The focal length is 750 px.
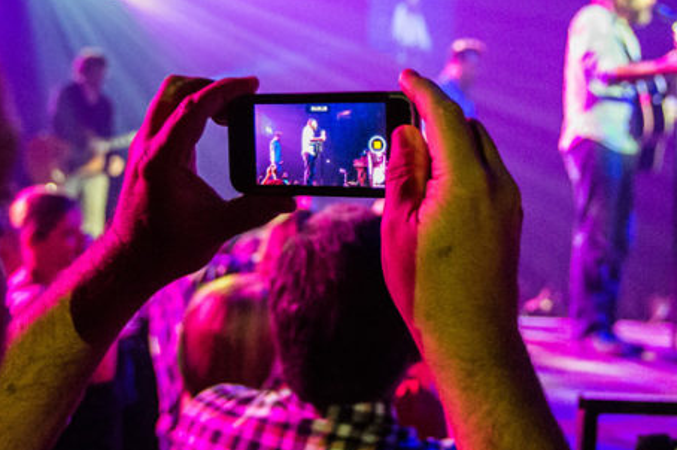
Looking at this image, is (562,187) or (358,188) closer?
(358,188)

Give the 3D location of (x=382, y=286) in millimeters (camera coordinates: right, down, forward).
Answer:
(78, 108, 1305)

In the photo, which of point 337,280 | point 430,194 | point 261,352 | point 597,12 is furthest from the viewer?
point 597,12

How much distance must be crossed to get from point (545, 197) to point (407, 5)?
3.00 metres

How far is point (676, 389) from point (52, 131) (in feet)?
19.9

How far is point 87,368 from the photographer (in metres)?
0.91

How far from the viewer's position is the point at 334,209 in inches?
58.3

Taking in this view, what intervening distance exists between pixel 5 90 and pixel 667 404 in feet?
5.29

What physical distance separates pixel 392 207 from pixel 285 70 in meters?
10.1

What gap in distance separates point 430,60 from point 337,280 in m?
8.48

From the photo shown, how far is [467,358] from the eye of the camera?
0.60 metres

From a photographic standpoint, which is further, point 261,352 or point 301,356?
point 261,352

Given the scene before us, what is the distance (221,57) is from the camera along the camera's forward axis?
11.1 metres

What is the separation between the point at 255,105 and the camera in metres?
1.04

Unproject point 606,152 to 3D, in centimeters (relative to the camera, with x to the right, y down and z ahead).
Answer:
(175, -47, 473)

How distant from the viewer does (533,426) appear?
57 cm

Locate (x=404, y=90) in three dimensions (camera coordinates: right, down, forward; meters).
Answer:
(0.07, -0.14, 0.75)

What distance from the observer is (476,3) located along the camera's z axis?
29.4ft

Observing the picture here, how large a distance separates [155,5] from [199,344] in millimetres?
9745

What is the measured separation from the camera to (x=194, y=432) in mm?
1399

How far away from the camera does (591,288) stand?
4709mm

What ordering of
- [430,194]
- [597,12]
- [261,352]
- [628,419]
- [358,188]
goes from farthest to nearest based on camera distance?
[597,12], [628,419], [261,352], [358,188], [430,194]

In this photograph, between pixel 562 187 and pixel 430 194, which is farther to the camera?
pixel 562 187
